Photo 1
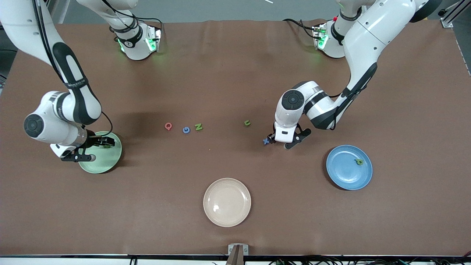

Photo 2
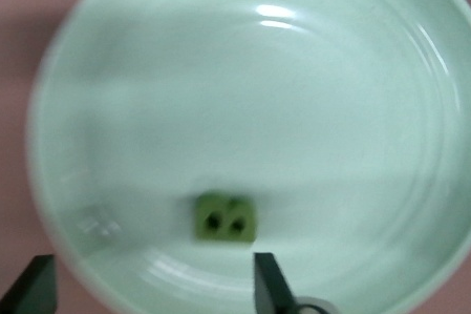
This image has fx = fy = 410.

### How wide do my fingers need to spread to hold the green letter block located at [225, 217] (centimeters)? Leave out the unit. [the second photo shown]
3.0

